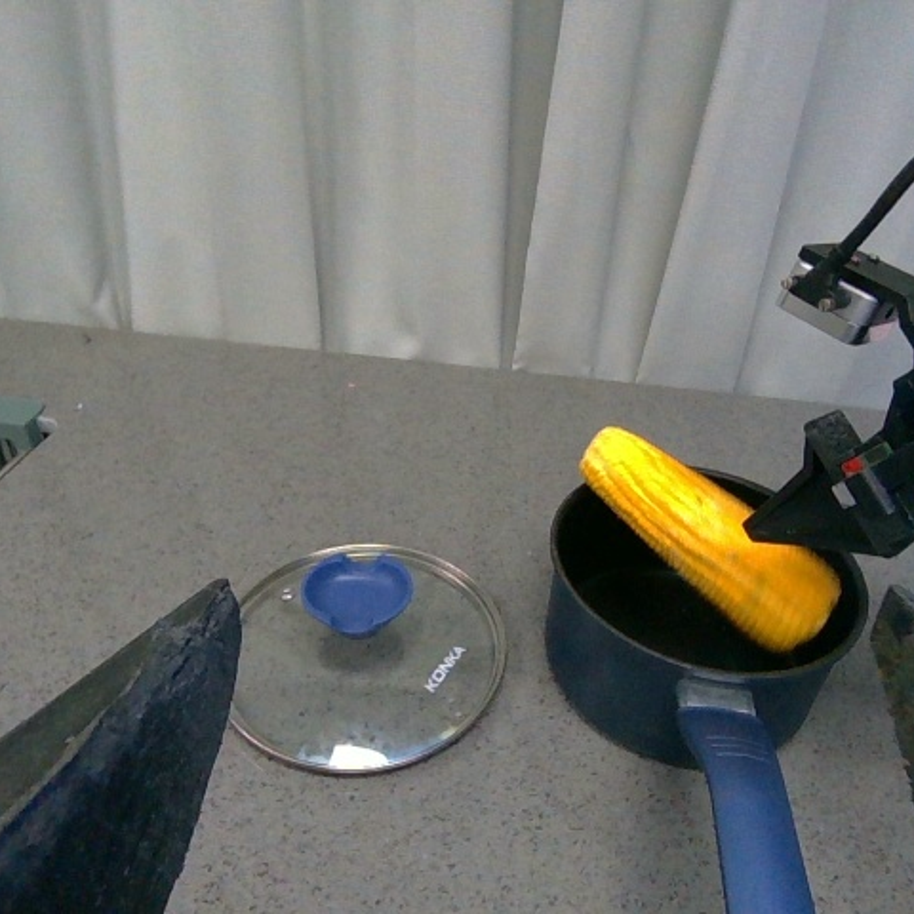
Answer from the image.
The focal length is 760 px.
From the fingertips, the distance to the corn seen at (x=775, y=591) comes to 314 millimeters.
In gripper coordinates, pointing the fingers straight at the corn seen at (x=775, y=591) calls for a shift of 138 millimeters to the right and 177 millimeters down.
